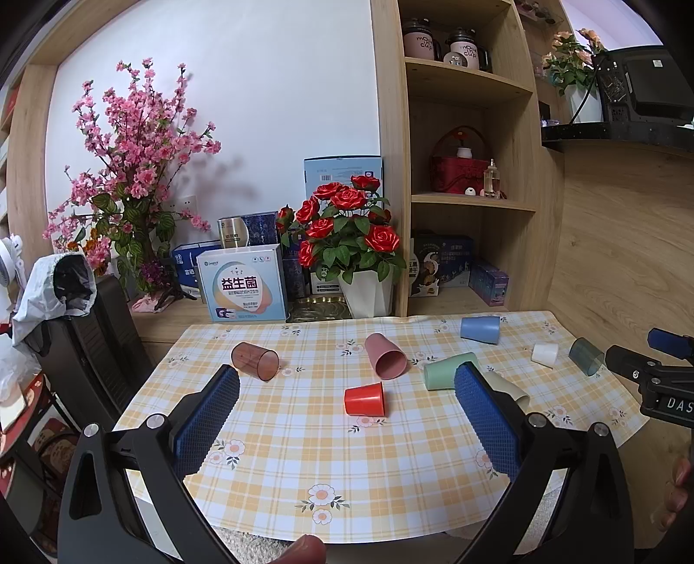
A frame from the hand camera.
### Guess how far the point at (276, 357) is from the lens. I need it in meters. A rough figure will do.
0.56 m

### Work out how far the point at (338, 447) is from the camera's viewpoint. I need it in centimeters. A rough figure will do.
39 cm

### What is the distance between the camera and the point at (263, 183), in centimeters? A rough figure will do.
95 cm

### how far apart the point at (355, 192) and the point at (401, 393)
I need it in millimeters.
445 mm

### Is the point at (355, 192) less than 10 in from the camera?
nope

